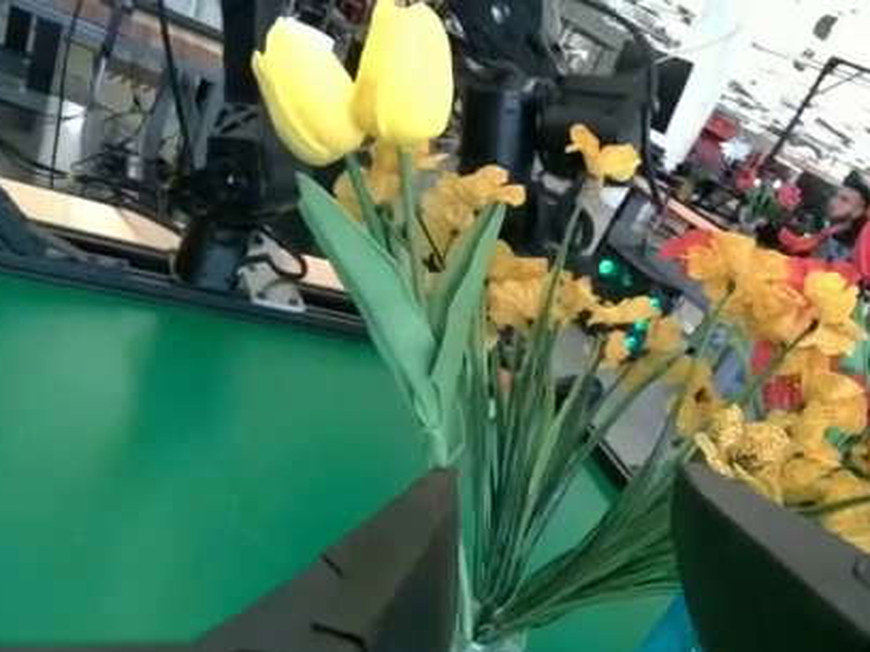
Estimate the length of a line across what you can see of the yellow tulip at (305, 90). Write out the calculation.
True size ~ 3.0 cm
Edges: (269, 108), (344, 71)
Size in the image = sqrt((344 - 269)**2 + (108 - 71)**2) = 84 px
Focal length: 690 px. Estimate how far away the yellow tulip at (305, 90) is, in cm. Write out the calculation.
Distance from the camera = focal length * true size / size in the image = 690 * 3.0 / 84 = 24.6 cm
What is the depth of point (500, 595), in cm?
29.0
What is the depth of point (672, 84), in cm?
418.7
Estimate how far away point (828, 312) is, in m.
0.25
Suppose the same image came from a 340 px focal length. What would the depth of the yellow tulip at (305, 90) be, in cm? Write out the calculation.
Distance from the camera = focal length * true size / size in the image = 340 * 3.0 / 84 = 12.1 cm
